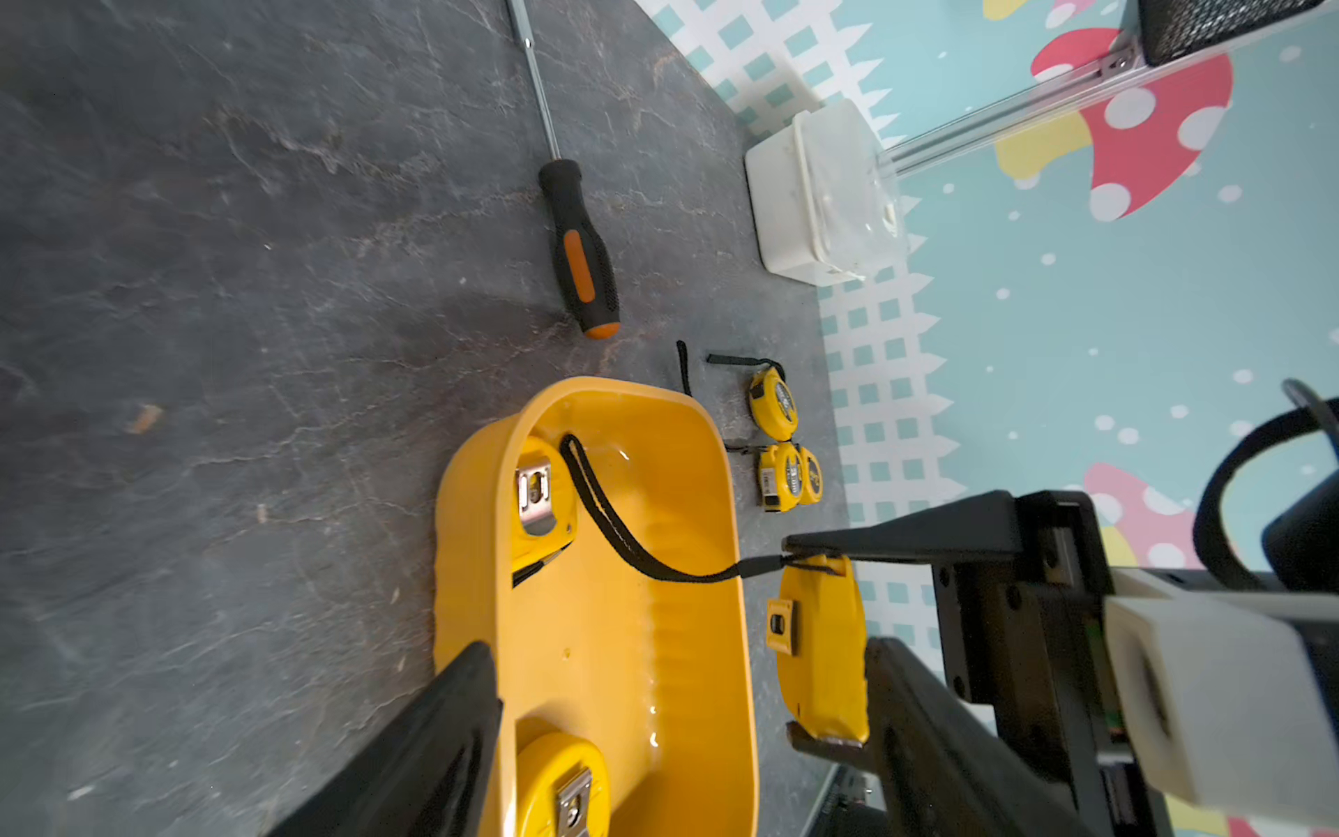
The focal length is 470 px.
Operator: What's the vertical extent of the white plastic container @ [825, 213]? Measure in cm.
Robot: 13.1
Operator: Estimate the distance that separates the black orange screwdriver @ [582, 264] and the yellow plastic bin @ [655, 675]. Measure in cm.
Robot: 23.3
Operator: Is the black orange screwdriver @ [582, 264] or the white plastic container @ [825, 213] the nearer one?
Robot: black orange screwdriver
